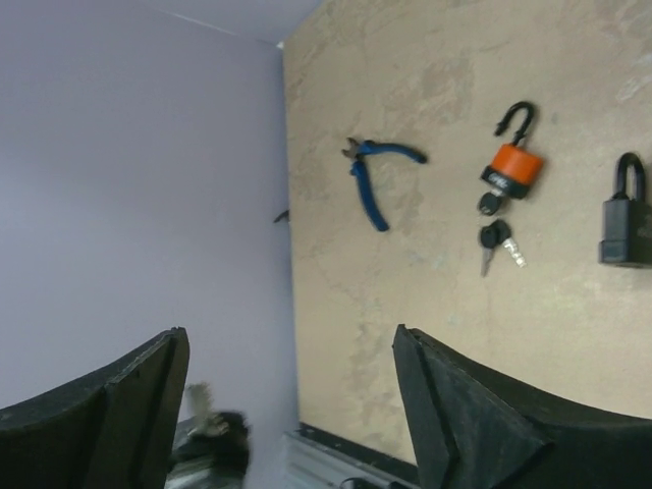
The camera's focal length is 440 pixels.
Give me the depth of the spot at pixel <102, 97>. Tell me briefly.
Approximately 670 millimetres.

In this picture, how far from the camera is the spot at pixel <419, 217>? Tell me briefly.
Somewhere near 559 millimetres.

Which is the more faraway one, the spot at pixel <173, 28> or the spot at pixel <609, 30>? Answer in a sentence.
The more distant is the spot at pixel <173, 28>.

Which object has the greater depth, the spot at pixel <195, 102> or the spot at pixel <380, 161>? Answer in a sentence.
The spot at pixel <195, 102>, it's more distant.

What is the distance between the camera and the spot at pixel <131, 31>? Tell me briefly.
Somewhere near 710 millimetres.

